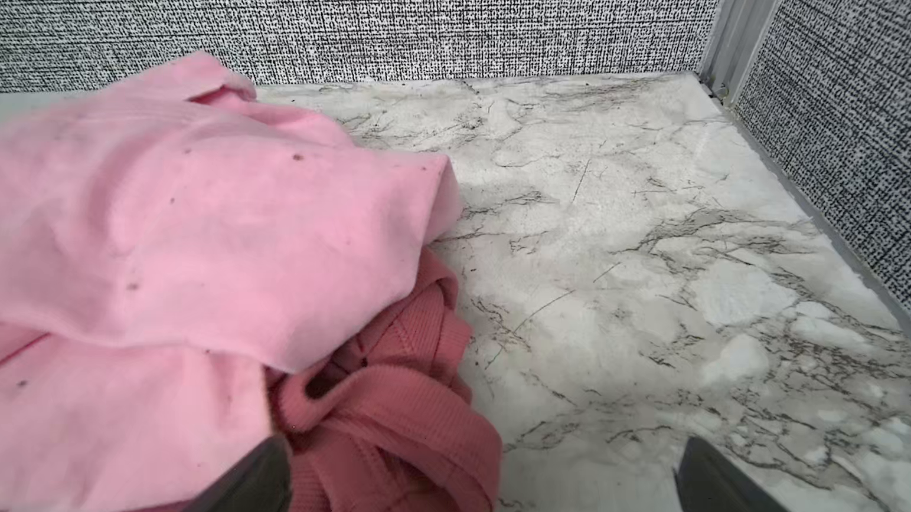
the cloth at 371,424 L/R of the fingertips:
left
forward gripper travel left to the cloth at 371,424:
27 millimeters
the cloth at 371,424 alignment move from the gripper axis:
36 millimeters to the left, 21 millimeters down
